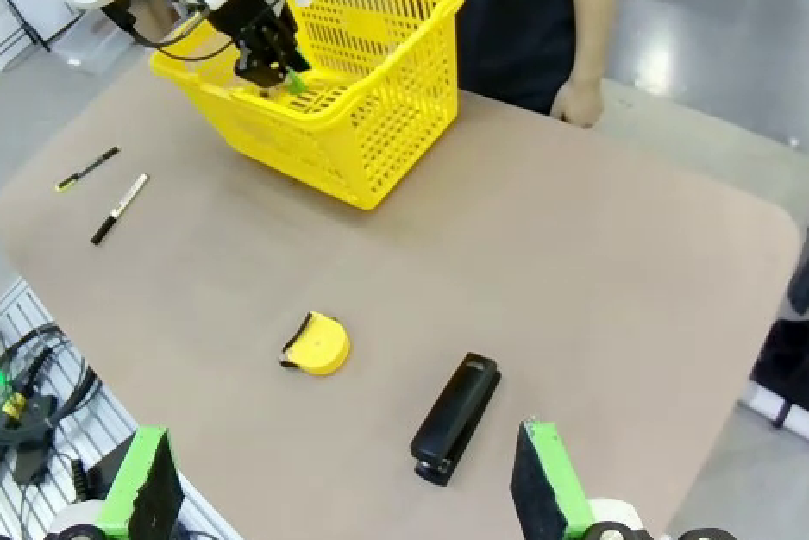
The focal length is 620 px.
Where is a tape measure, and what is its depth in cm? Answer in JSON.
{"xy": [319, 347], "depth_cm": 62.0}
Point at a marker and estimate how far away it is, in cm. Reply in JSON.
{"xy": [119, 209], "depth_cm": 90.8}
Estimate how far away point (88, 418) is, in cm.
87.7
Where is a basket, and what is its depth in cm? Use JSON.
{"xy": [376, 102], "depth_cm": 62.7}
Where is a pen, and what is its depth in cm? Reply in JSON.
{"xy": [62, 185], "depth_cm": 101.7}
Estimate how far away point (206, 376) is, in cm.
67.5
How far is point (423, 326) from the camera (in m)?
0.625
